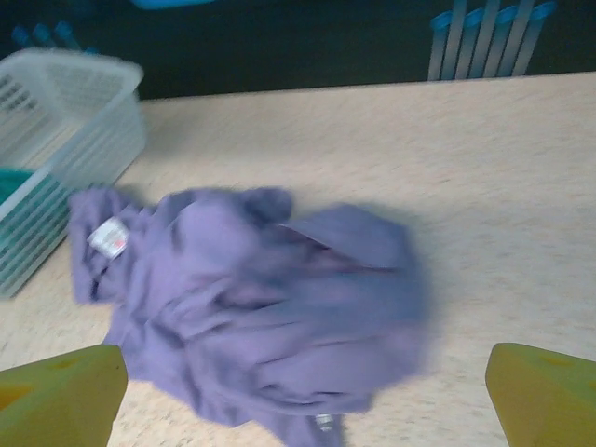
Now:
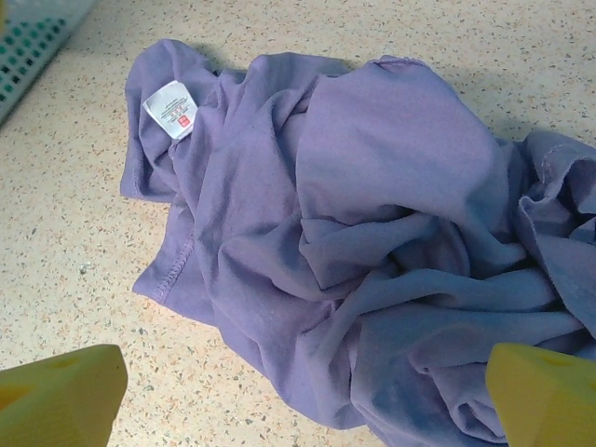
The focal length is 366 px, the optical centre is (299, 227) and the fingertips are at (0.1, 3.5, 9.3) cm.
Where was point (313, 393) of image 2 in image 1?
[213, 405]
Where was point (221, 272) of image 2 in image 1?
[146, 335]
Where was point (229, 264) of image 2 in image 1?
[154, 328]
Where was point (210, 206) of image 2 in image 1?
[137, 295]
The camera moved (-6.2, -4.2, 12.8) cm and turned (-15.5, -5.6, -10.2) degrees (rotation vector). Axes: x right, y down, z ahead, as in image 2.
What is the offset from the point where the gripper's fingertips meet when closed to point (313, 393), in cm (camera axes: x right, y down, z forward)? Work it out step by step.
Same point in image 1: (213, 405)
Lens distortion: small
With the camera's turn undone = (213, 405) rotated by (15.5, 5.6, 10.2) degrees = (237, 280)
Parallax in y = 280 - 393 = -113 px
Pixels from centre = 280 - 227 = 53 px
Depth = (focal length * move down - pixels from centre * move ahead) / parallax = (366 * (-4.2) - 53 * 12.8) / (-113) = (-1537.2 - 678.4) / (-113) = -2215.6 / (-113) = 19.6 cm
Right of the camera = (x - centre x) * depth / focal length = (313 - 299) * 19.6 / 366 = 0.7 cm
Down from the camera = (y - centre y) * depth / focal length = (393 - 227) * 19.6 / 366 = 8.9 cm
From the fingertips = (right, down, depth) - fingertips = (0.7, 8.9, 19.6) - (0.1, 3.5, 9.3) = (0.6, 5.4, 10.3) cm
If I closed now, would that point be between the fingertips? no
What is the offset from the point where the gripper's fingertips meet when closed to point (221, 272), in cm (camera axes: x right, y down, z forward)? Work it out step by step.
Same point in image 1: (146, 335)
Lens distortion: small
With the camera's turn undone = (146, 335) rotated by (15.5, 5.6, 10.2) degrees = (184, 208)
Parallax in y = 208 - 272 = -64 px
Pixels from centre = 208 - 227 = -19 px
Depth = (focal length * move down - pixels from centre * move ahead) / parallax = (366 * (-4.2) - (-19) * 12.8) / (-64) = (-1537.2 - (-243.2)) / (-64) = -1294 / (-64) = 20.2 cm
Right of the camera = (x - centre x) * depth / focal length = (221 - 299) * 20.2 / 366 = -4.3 cm
Down from the camera = (y - centre y) * depth / focal length = (272 - 227) * 20.2 / 366 = 2.5 cm
From the fingertips = (right, down, depth) - fingertips = (-4.3, 2.5, 20.2) - (0.1, 3.5, 9.3) = (-4.4, -1.0, 10.9) cm
If I closed now, would that point be between the fingertips? no
